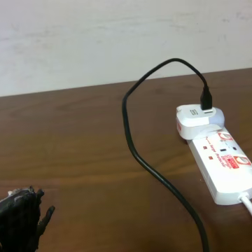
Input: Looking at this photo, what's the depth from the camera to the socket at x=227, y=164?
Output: 27.5 centimetres.
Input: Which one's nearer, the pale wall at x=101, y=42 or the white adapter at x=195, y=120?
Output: The white adapter.
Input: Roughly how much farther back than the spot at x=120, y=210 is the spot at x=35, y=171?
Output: 8.2 centimetres.
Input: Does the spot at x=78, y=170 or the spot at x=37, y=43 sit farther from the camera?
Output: The spot at x=37, y=43.
